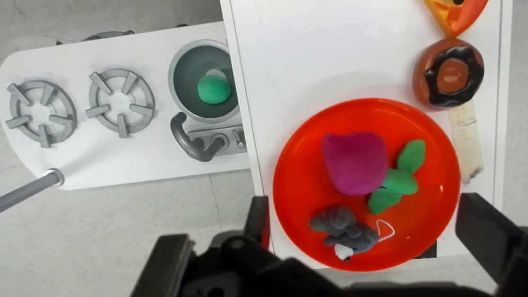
Query: Is a small cleared corner of the counter enough for the red plate @ (305,193) if it's enough for the brown donut?
Result: no
Query: Which way would a fan aimed from the purple plush toy at the brown donut push the air, right or left as seen by the camera?
Result: right
Query: If you edit the photo so the purple plush toy and the brown donut trade places, would the brown donut then be on the left or right of the purple plush toy?
Result: left
Query: Which is safer from a crop that removes the bottom part of the photo, the brown donut or the purple plush toy?
Result: the brown donut
Query: Which would be harder to squeeze onto a nearly full shelf, the red plate @ (305,193) or the purple plush toy?
Result: the red plate
